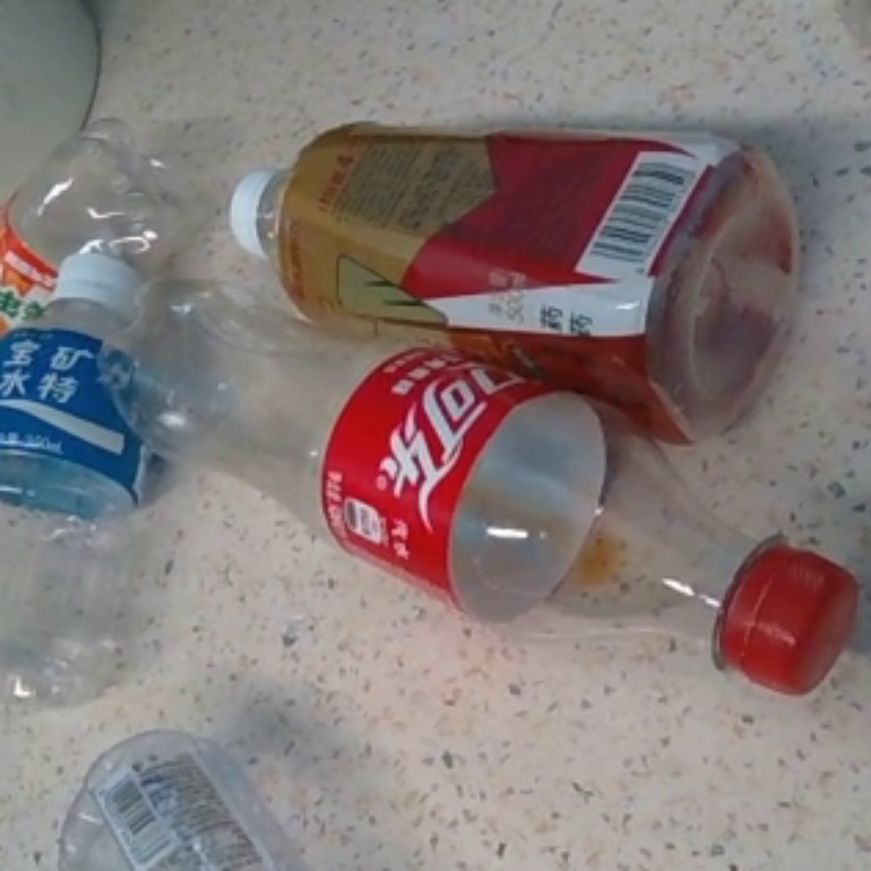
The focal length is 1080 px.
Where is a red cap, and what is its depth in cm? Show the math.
Pixel: (786, 621)
Opposite edges: (757, 682), (817, 555)
Apparent span = √((817 − 757)² + (682 − 555)²) = 140 px
True span ≈ 2.9 cm
Depth = focal length × true span ÷ apparent span = 1080 × 2.9 ÷ 140 = 22.4 cm
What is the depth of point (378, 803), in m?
0.299
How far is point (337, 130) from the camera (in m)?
0.322
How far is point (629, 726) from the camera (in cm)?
27.2
